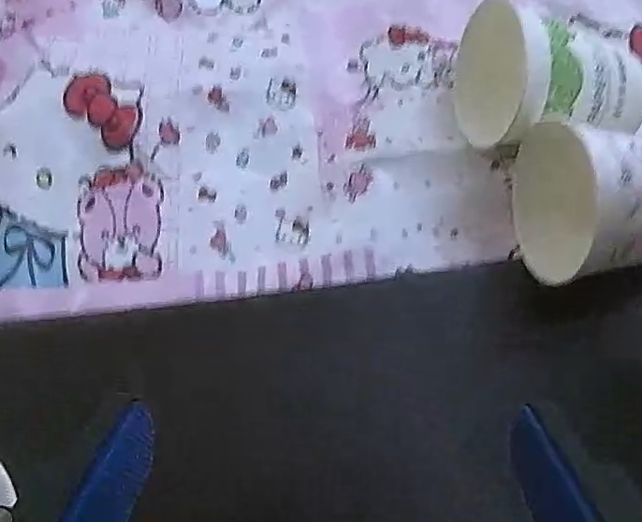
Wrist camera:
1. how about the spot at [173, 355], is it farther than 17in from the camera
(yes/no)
no
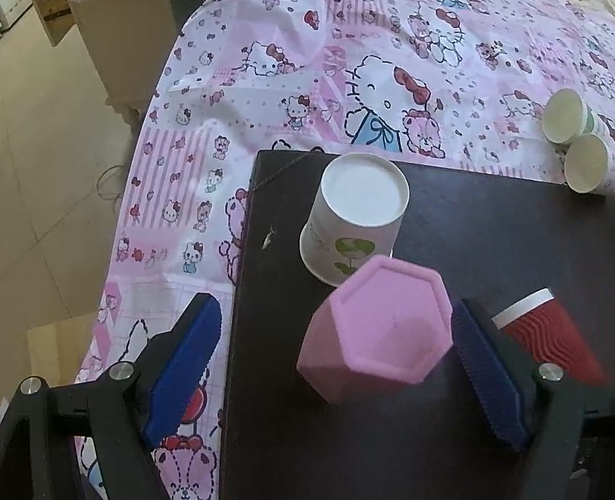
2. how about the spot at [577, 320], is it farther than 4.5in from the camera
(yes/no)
yes
